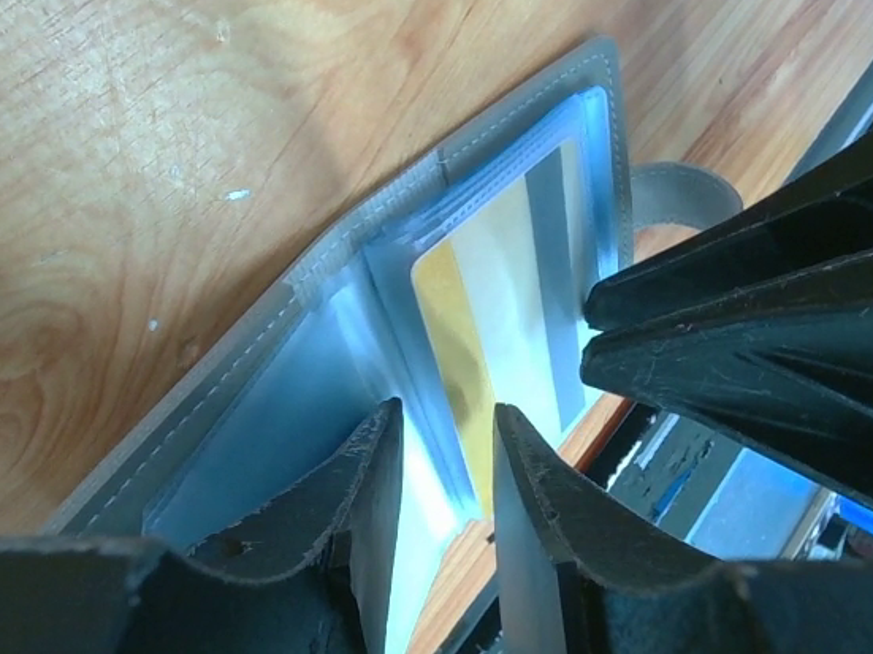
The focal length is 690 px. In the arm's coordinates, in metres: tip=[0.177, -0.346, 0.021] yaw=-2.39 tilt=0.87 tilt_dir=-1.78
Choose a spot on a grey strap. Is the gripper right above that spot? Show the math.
Grey strap: at (685, 195)
Where the gripper would land: (432, 409)
Offset right in the image ≈ 0.104 m
Offset up in the image ≈ 0.033 m
Image right, in the arm's axes = (cos(yaw), sin(yaw)) = (cos(-2.39), sin(-2.39)) = (-0.731, -0.683)
Image up, in the arm's axes = (-sin(yaw), cos(yaw)) = (0.683, -0.731)
Move = offset right × image right + offset up × image up = 0.104 × (-0.731, -0.683) + 0.033 × (0.683, -0.731) = (-0.053, -0.095) m
New position = tip + move = (0.177, -0.346) + (-0.053, -0.095) = (0.124, -0.441) m
Distance to move = √((-0.053)² + (-0.095)²) = 0.109 m
Lined up (within 0.02 m)? 0.109 ≥ 0.02, so no
